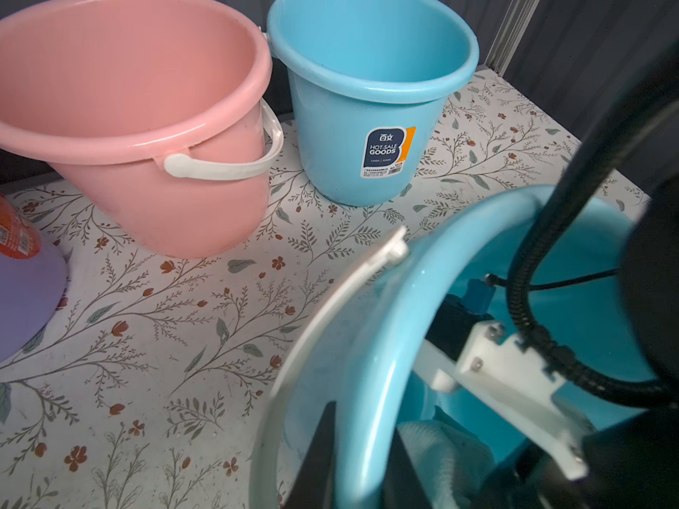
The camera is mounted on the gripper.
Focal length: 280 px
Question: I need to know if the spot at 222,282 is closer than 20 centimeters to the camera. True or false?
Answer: false

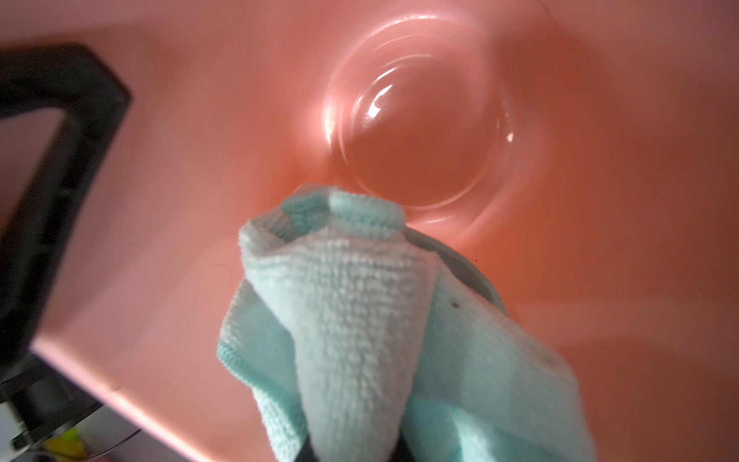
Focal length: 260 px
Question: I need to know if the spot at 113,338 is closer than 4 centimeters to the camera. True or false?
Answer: false

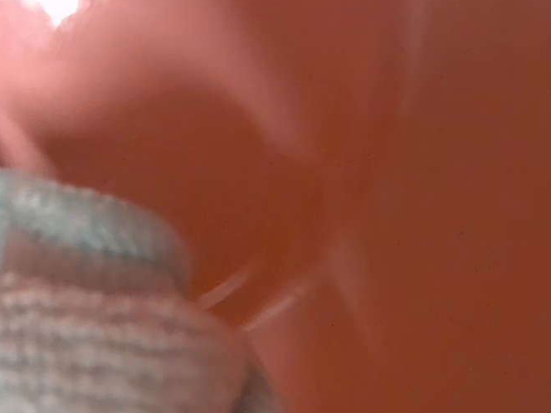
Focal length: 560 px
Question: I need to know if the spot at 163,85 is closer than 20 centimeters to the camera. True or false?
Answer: true

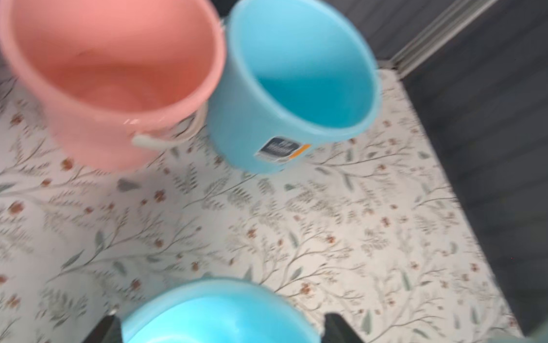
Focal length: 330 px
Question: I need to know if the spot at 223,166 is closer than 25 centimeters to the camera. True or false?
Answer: false

